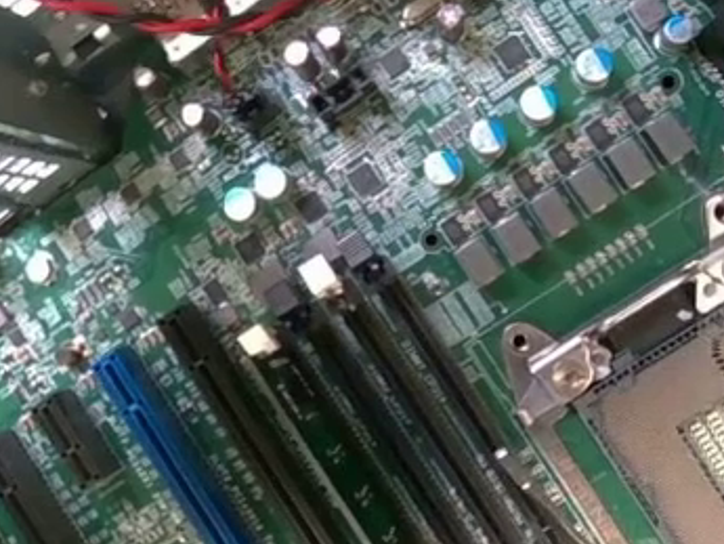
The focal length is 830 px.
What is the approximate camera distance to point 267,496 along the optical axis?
0.210 metres

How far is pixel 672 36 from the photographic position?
18.7 cm

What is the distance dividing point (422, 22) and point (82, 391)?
129mm

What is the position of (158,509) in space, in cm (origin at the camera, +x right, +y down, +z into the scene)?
(-5.3, 6.2, 21.5)

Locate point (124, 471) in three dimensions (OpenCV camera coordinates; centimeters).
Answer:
(-6.2, 5.3, 21.6)

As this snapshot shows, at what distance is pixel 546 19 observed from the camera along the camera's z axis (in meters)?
0.199

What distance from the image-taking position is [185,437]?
21.1 cm

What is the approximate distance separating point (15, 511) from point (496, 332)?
0.129 m

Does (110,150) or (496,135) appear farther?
(110,150)

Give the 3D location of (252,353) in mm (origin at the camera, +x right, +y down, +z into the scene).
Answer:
(-25, 19, 187)

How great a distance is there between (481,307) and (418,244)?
0.022 metres

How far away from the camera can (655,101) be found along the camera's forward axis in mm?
195

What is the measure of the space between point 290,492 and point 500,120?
10.3 cm

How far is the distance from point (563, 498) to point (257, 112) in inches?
4.66

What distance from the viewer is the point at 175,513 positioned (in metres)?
0.215

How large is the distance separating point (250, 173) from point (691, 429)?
0.124 m

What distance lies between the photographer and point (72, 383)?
218 millimetres

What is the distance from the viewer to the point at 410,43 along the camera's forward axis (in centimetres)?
20.4

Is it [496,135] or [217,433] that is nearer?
[496,135]

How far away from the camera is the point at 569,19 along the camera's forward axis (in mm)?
198
